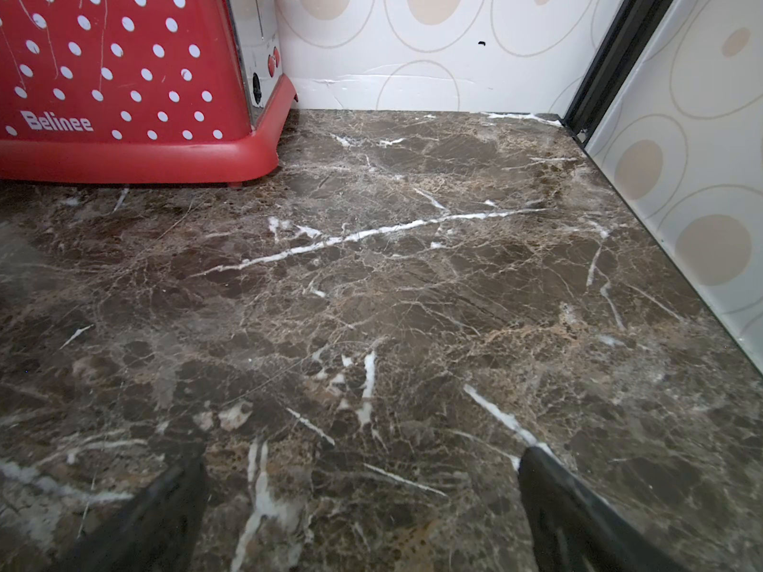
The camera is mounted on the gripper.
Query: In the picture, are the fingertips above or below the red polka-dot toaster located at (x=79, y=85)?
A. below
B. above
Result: A
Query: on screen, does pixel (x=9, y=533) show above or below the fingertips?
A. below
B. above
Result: A
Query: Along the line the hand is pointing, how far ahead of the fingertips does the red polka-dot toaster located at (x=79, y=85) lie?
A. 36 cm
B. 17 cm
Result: B
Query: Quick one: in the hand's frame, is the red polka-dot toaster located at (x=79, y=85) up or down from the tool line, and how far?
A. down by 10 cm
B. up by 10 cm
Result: B
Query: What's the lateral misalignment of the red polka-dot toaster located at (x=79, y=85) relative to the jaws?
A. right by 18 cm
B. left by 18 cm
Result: B
